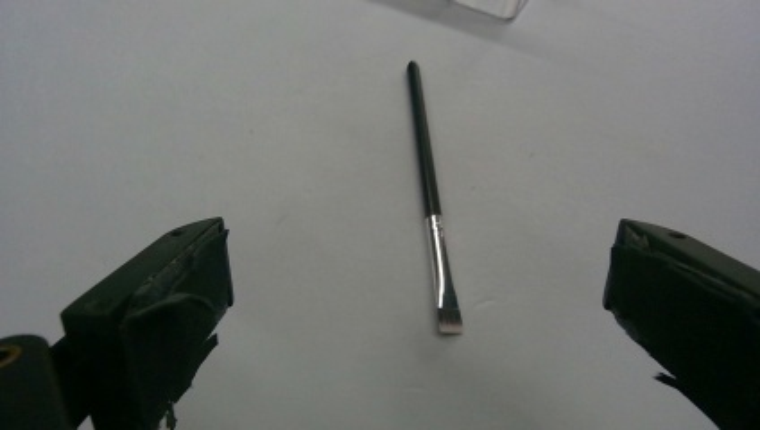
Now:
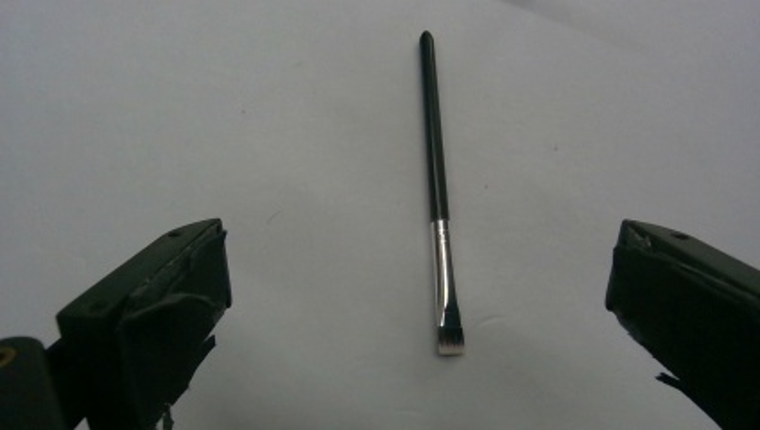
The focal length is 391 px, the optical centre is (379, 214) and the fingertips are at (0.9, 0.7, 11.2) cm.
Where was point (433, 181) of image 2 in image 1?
[425, 184]
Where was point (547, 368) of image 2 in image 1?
[541, 343]
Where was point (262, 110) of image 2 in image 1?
[268, 129]
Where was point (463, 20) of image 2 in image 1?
[444, 52]
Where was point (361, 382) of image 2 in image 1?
[366, 363]
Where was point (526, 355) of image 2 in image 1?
[520, 332]
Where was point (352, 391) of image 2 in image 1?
[357, 371]
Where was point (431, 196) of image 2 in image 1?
[424, 196]
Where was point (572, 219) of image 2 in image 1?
[553, 214]
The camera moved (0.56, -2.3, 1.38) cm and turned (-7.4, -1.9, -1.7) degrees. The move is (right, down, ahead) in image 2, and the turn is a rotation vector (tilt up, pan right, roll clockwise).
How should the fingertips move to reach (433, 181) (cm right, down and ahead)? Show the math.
Match in image 1: (425, 184)
Lens distortion: small
Without the rotation = (425, 184) rotated by (7.4, 1.9, 1.7) degrees = (441, 134)
Shift in y = 134 - 181 = -47 px
Pixels from centre = 134 - 214 = -80 px
Depth = (focal length * move down - pixels from centre * move ahead) / shift = (391 * (-2.3) - (-80) * 1.38) / (-47) = (-899.3 - (-110.4)) / (-47) = -788.9 / (-47) = 16.8 cm
Right of the camera = (x - centre x) * depth / focal length = (433 - 379) * 16.8 / 391 = 2.3 cm
Down from the camera = (y - centre y) * depth / focal length = (181 - 214) * 16.8 / 391 = -1.4 cm
Offset = (right, down, depth) - fingertips = (2.3, -1.4, 16.8) - (0.9, 0.7, 11.2) = (1.4, -2.1, 5.6) cm
Between the fingers? no
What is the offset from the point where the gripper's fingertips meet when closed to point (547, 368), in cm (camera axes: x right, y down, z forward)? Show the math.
Match in image 1: (541, 343)
Lens distortion: small
Without the rotation = (541, 343) rotated by (7.4, 1.9, 1.7) degrees = (547, 295)
Shift in y = 295 - 368 = -73 px
Pixels from centre = 295 - 214 = 81 px
Depth = (focal length * move down - pixels from centre * move ahead) / shift = (391 * (-2.3) - 81 * 1.38) / (-73) = (-899.3 - 111.78) / (-73) = -1011.08 / (-73) = 13.9 cm
Right of the camera = (x - centre x) * depth / focal length = (547 - 379) * 13.9 / 391 = 6.0 cm
Down from the camera = (y - centre y) * depth / focal length = (368 - 214) * 13.9 / 391 = 5.5 cm
Offset = (right, down, depth) - fingertips = (6.0, 5.5, 13.9) - (0.9, 0.7, 11.2) = (5.1, 4.8, 2.7) cm
Between the fingers? no
